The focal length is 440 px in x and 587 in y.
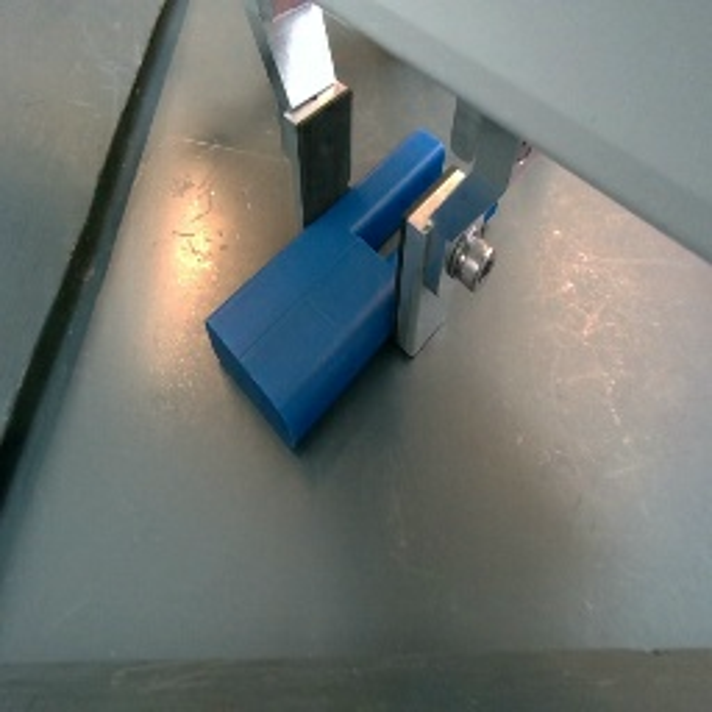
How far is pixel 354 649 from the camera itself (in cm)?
10.1

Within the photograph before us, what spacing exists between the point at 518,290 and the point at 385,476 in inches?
2.79

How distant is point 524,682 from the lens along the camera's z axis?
8.5 centimetres

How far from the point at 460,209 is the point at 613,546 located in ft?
0.248

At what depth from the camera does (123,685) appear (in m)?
0.088

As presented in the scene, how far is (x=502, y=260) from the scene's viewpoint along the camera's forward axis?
0.157 m

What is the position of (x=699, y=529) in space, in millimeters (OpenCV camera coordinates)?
(91, 34, 112)

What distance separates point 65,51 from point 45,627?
17.4 cm

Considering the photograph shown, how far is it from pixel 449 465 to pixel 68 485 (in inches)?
4.22

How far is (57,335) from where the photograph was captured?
0.142 metres

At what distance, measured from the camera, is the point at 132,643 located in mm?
103

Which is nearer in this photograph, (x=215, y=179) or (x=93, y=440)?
(x=93, y=440)

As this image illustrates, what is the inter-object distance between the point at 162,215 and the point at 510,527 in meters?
0.151

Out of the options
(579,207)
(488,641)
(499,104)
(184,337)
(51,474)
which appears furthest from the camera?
(579,207)

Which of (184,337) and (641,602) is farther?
(184,337)

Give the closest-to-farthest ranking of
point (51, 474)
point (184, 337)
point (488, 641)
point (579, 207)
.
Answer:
point (488, 641), point (51, 474), point (184, 337), point (579, 207)

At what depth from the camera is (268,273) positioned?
13.5 cm

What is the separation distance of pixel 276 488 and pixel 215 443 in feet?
0.071

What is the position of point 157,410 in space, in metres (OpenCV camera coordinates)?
(-0.058, 0.012, 0.131)

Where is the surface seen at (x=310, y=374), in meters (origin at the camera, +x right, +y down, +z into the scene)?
(-0.010, 0.004, 0.118)

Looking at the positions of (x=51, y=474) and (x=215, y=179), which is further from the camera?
(x=215, y=179)

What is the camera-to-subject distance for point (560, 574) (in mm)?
108

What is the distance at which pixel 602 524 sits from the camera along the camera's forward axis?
113mm
